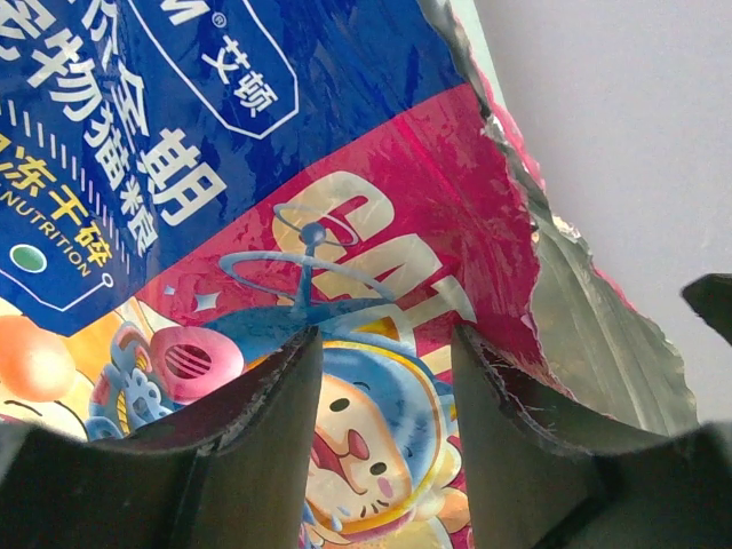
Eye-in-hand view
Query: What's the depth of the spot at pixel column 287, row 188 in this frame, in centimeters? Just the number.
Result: 12.7
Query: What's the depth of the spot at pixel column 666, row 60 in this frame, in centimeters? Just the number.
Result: 55.0
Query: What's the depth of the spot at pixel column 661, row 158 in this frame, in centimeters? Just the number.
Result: 58.6
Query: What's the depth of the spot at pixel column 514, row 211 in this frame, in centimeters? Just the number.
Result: 11.4
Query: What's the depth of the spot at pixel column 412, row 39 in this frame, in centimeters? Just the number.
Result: 9.9
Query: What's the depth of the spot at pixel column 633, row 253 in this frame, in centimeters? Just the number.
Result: 64.9
